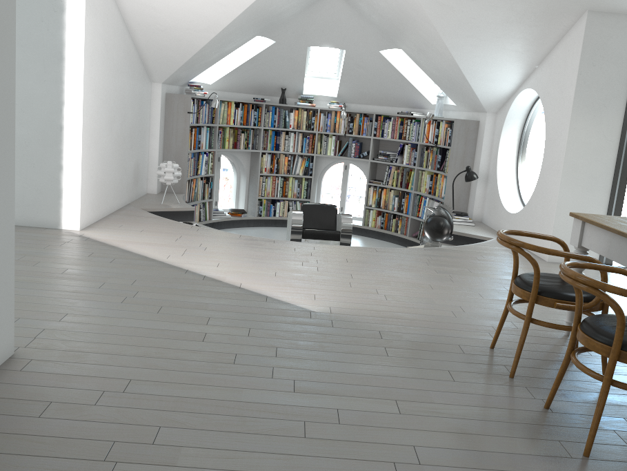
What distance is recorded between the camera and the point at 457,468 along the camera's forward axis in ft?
7.76

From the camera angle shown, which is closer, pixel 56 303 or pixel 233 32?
pixel 56 303

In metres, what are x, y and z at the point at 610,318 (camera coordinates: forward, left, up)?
(2.79, -1.34, -0.37)

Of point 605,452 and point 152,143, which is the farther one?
point 152,143

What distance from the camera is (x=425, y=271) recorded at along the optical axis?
17.7ft

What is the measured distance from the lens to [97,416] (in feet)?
8.14

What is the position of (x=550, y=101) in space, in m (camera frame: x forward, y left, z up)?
(6.48, -2.50, 1.42)

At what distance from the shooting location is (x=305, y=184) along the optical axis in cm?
1035

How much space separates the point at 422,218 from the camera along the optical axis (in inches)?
370

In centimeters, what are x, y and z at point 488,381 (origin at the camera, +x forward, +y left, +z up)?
(319, -90, -75)

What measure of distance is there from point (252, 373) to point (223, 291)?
4.34 feet

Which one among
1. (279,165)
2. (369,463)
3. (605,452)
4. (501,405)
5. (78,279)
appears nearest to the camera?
(369,463)

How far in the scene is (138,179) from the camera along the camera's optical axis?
7.74m

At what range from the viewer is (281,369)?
310cm

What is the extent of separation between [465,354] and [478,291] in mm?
1442

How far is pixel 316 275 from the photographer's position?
4928 mm

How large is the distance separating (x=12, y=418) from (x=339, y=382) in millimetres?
1445

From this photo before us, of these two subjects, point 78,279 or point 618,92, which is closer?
point 78,279

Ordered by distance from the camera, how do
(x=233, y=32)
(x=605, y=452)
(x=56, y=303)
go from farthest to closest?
(x=233, y=32) → (x=56, y=303) → (x=605, y=452)

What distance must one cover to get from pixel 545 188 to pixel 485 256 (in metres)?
1.00

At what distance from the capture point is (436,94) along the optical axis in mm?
9337

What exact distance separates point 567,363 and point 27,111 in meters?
4.89

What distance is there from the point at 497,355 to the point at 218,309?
1.72 meters
